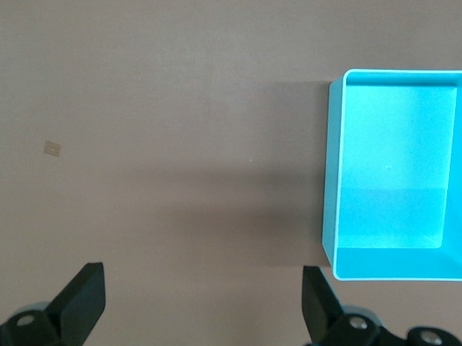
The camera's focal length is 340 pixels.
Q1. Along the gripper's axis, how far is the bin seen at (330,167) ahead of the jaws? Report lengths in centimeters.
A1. 40.0

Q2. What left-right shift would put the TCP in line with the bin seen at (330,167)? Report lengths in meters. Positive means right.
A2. 0.185

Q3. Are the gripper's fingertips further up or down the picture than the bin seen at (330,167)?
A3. down

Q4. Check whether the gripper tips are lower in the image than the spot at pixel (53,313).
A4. no

